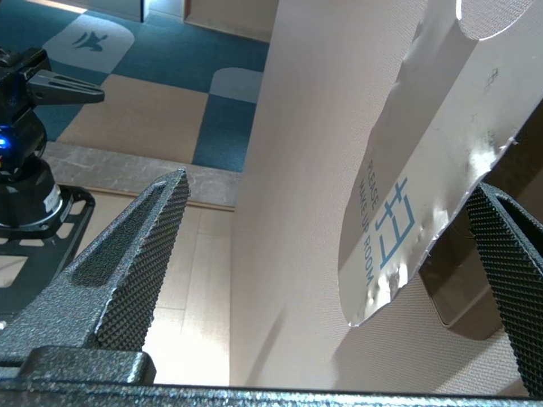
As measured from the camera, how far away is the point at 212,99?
2.07 m

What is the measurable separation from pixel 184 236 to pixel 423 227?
1219 millimetres

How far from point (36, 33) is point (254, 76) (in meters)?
1.33

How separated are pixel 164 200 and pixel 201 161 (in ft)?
5.15

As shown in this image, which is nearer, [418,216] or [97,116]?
[418,216]

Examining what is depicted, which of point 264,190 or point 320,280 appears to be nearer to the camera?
point 320,280

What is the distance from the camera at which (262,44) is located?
285.7 cm

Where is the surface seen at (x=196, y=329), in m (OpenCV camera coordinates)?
(-0.208, 0.351, 1.029)

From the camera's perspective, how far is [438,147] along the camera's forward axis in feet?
0.35

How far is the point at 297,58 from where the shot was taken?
1.985ft

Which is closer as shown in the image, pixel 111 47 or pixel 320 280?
pixel 320 280

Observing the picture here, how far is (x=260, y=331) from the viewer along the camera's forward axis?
0.62 m

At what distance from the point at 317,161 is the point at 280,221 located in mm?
173

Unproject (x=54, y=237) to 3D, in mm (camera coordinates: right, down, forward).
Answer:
(-311, 48, 539)

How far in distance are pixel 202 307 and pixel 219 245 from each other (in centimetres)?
24.8

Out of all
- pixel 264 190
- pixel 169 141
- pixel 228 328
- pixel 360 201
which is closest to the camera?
pixel 360 201

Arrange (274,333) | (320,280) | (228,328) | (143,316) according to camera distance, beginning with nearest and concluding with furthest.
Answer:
(143,316), (320,280), (274,333), (228,328)

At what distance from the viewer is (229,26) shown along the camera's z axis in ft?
9.75

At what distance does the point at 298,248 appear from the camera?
17.81 inches

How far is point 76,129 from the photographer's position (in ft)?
5.41

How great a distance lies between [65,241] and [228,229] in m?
0.80

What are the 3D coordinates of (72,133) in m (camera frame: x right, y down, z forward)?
(-0.862, -0.306, 1.624)

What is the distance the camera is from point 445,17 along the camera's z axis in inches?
4.67
